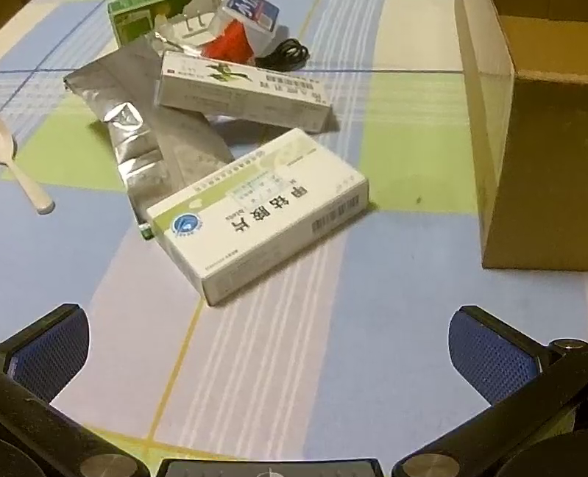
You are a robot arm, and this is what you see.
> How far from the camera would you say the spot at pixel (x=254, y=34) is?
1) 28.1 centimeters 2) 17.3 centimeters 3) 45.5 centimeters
3) 45.5 centimeters
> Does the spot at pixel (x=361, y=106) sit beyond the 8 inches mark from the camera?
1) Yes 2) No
1) Yes
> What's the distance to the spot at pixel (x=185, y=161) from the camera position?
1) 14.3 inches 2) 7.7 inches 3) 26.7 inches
1) 14.3 inches
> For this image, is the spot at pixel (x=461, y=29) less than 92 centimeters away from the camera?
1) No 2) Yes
2) Yes
